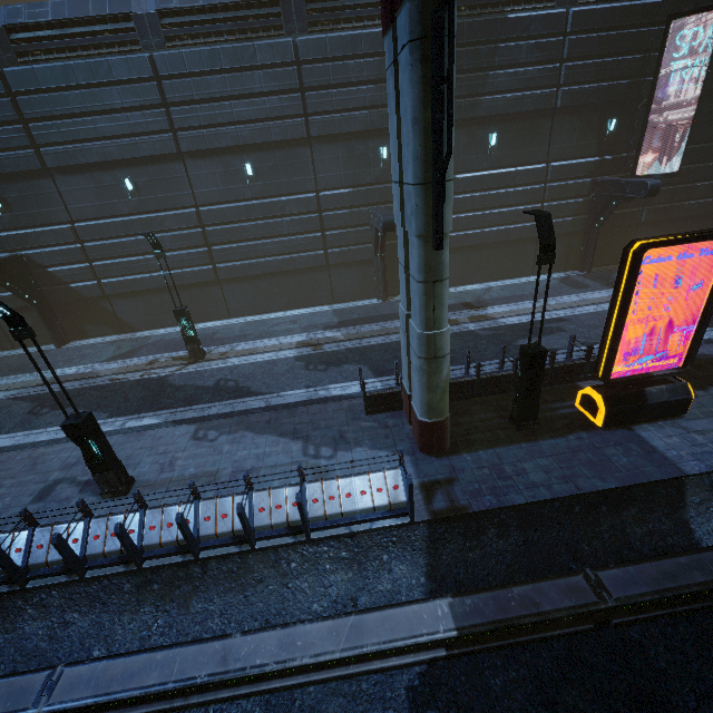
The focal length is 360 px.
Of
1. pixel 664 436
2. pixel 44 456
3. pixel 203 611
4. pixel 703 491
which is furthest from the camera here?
pixel 44 456

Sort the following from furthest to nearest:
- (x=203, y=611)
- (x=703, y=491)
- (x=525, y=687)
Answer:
(x=703, y=491) > (x=203, y=611) > (x=525, y=687)

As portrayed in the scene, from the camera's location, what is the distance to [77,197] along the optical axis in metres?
17.0

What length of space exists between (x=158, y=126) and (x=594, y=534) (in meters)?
21.5

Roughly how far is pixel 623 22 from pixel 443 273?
1886 centimetres

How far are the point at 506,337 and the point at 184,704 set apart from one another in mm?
14476

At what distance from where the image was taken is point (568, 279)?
20.2 meters

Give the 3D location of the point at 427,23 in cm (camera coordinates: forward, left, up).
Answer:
(533, -106, 497)

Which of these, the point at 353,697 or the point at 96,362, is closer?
the point at 353,697

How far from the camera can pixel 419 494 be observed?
849 centimetres

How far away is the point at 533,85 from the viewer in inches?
657

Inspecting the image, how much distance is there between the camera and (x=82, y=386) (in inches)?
598

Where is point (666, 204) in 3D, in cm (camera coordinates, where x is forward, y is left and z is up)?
(2011, -1750, 858)

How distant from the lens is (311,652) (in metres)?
6.26

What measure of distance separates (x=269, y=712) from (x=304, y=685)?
676 millimetres

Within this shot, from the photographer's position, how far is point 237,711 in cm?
623

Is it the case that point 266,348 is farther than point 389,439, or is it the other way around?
point 266,348

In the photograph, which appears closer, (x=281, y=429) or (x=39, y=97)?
(x=281, y=429)

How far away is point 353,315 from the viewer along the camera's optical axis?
18.8 m

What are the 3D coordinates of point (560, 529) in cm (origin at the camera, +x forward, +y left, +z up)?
(796, -457, -387)

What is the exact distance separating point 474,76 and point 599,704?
21280mm

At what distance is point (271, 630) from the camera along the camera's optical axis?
21.7 ft

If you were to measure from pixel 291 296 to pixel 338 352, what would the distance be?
21.8 feet
